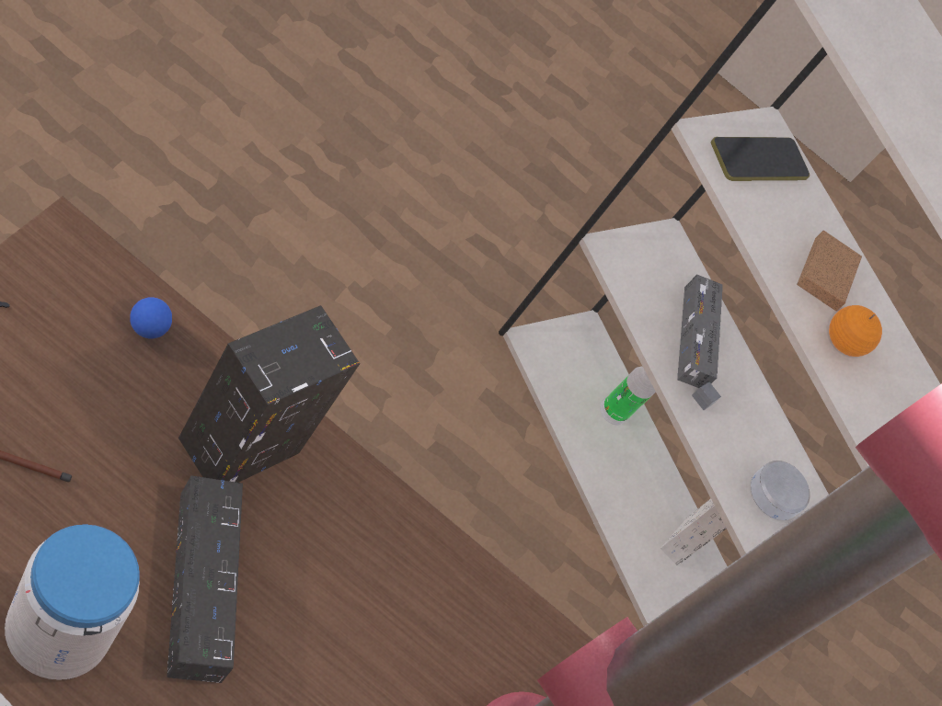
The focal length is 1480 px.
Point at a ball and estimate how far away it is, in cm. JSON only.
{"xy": [151, 317], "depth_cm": 140.1}
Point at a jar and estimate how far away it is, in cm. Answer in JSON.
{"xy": [72, 601], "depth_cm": 113.5}
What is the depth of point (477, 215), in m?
2.660
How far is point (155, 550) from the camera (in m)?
1.326
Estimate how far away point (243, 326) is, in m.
2.345
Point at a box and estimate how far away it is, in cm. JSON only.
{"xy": [268, 396], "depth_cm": 123.8}
